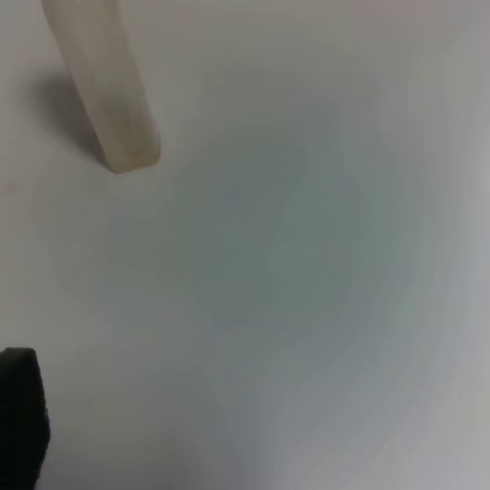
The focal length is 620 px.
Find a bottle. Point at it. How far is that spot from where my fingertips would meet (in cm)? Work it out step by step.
Where the fingertips would meet: pixel (302, 400), depth ≈ 12.0 cm
Bottle: pixel (105, 92), depth ≈ 41.4 cm
Forward = object depth − fingertip depth = 41.4 − 12.0 = 29.4 cm
Right of the fingertips ≈ -12.5 cm
Down from the fingertips ≈ -13.1 cm
Straight-line distance = √(forward² + right² + down²) = √(29.4² + (-12.5)² + (-13.1)²) = 34.5 cm
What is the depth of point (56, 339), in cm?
37.7
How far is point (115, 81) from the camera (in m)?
0.413
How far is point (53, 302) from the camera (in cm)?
39.3
